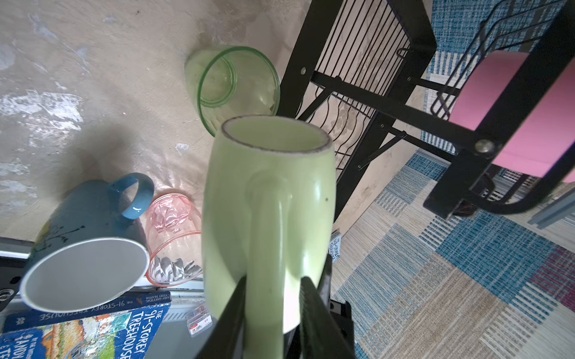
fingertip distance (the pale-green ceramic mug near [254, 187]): 0.05 m
